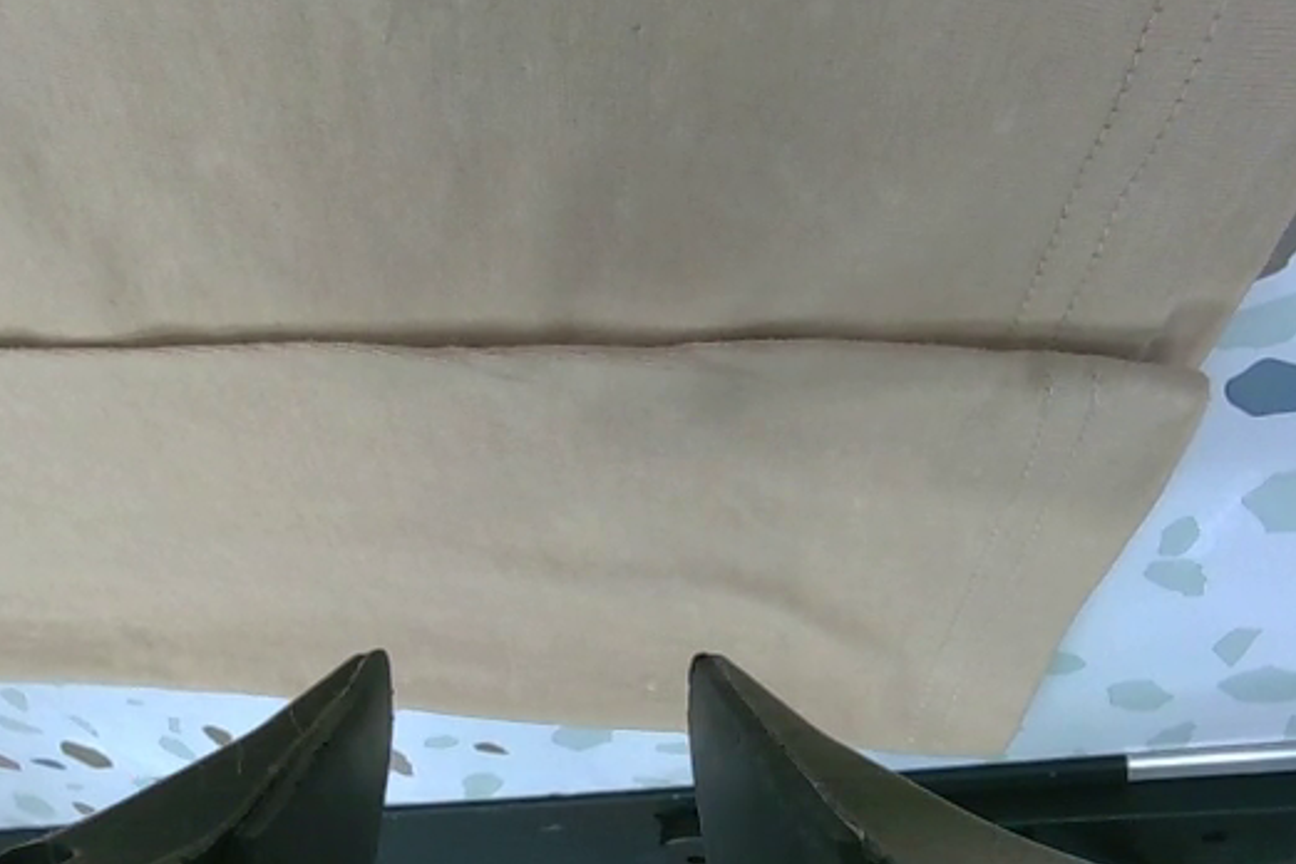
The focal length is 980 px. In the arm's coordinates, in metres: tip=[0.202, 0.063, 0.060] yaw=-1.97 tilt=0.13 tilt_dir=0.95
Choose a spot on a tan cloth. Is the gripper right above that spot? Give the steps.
Tan cloth: at (999, 145)
Spot straight below the gripper: (575, 429)
Gap right in the picture ≈ 0.058 m
Gap up in the picture ≈ 0.060 m
Picture right, in the arm's axes = (cos(yaw), sin(yaw)) = (cos(-1.97), sin(-1.97)) = (-0.389, -0.921)
Picture up, in the arm's axes = (-sin(yaw), cos(yaw)) = (0.921, -0.389)
Move = gap right × picture right + gap up × picture up = 0.058 × (-0.389, -0.921) + 0.060 × (0.921, -0.389) = (0.033, -0.077) m
Goal = tip + move = (0.202, 0.063) + (0.033, -0.077) = (0.235, -0.014) m
Distance to move = √(0.033² + (-0.077)²) = 0.084 m
Lined up (within 0.02 m)? 0.084 ≥ 0.02, so no
